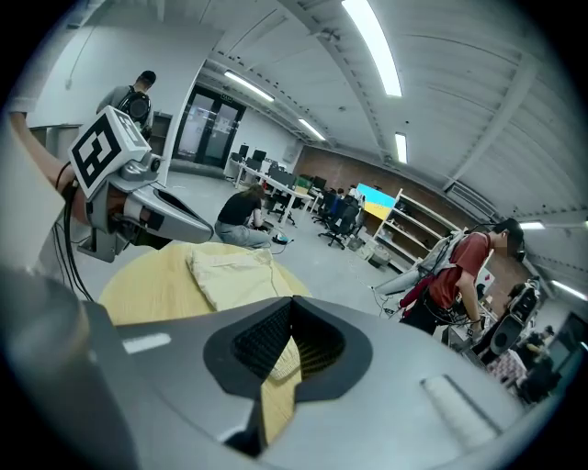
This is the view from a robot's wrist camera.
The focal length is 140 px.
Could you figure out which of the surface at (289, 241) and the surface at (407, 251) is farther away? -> surface at (407, 251)
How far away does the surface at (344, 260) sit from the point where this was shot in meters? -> 2.64
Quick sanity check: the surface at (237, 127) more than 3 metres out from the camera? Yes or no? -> yes
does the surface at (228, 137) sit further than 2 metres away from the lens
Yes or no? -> yes
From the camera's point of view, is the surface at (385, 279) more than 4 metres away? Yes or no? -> no
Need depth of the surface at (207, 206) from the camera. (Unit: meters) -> 2.30
